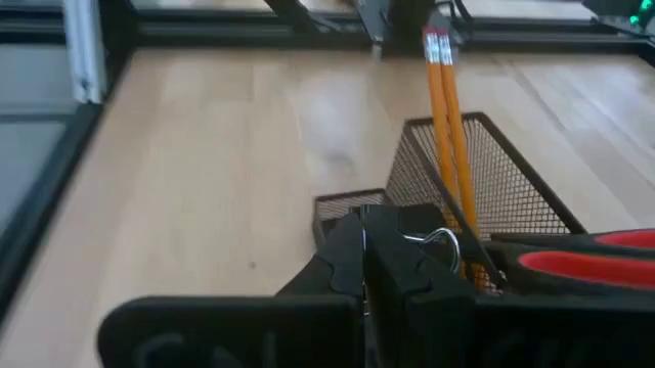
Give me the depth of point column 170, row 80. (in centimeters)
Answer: 39.3 cm.
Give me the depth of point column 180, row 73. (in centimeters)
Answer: 40.5 cm.
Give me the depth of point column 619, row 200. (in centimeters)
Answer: 31.3 cm.
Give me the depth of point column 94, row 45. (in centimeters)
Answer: 33.9 cm.
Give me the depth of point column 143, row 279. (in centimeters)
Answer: 23.0 cm.
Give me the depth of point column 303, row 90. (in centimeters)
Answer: 39.9 cm.
